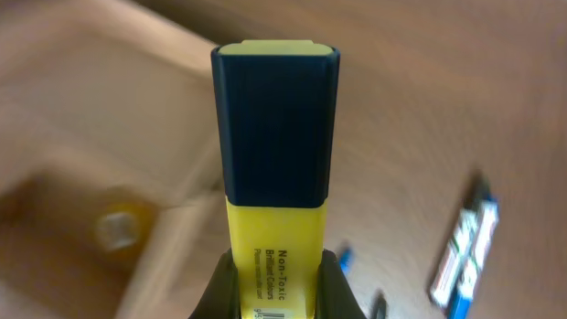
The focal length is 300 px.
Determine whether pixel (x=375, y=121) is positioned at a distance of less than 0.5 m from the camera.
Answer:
Yes
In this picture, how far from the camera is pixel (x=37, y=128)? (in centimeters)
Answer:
Looks like 33.7 cm.
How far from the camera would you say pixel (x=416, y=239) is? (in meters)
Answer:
I'd estimate 0.329 m.
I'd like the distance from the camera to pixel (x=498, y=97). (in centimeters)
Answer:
Roughly 32.1 cm.
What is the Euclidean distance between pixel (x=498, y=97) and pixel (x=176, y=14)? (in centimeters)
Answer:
Close to 36.7 cm.
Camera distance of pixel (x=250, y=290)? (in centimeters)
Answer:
Looks like 8.2 cm.
